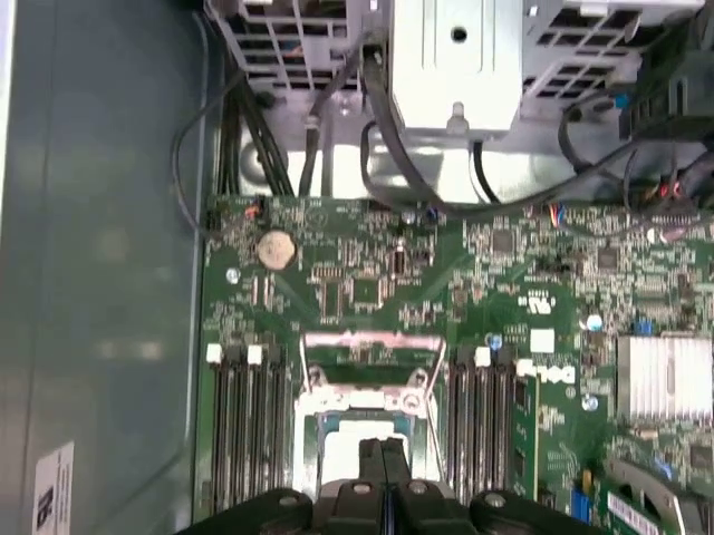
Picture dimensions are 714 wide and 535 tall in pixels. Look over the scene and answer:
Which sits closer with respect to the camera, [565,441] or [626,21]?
[626,21]

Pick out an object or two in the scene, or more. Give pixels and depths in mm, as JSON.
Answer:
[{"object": "cpu", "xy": [351, 428], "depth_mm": 231}, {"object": "heat sink", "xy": [664, 380], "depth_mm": 231}]

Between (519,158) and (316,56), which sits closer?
(316,56)

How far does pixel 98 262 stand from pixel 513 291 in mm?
197

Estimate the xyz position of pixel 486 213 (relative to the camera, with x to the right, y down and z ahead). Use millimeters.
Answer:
(69, -32, 233)

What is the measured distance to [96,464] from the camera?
0.487ft

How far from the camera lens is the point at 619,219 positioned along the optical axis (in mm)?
244

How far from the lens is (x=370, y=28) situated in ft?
0.623

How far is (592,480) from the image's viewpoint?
0.223 m

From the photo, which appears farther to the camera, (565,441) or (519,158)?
(519,158)

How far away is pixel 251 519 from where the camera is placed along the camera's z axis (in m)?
0.091

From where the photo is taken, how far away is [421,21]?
164 mm

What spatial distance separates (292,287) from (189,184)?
2.95 inches

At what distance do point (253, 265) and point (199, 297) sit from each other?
34 mm

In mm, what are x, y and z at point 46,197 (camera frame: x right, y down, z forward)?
(-85, -21, 120)

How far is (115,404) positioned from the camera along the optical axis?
0.160 m

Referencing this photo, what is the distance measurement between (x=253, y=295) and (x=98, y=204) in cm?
10.6

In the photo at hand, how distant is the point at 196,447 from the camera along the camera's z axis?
234 mm
